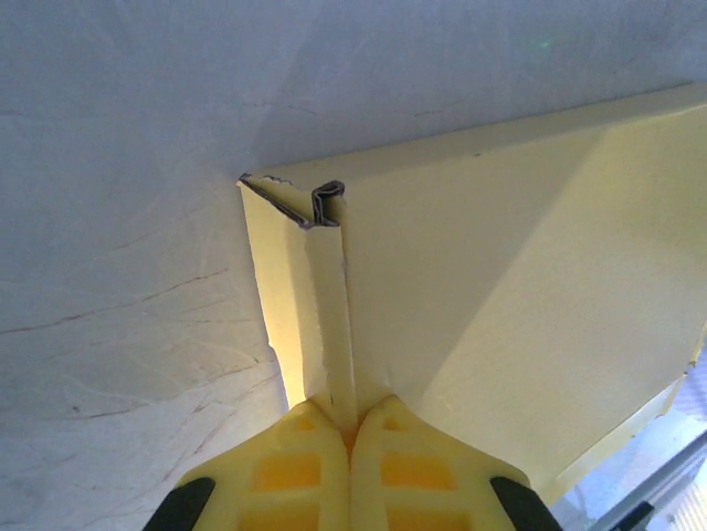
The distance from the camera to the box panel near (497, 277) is 9.8 centimeters.
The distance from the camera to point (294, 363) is 9.2 centimeters.
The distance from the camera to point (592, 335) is 14.2 centimeters.
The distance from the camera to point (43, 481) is 8.5 centimeters.
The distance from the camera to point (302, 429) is 7.9 centimeters.
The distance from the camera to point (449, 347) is 9.8 centimeters.
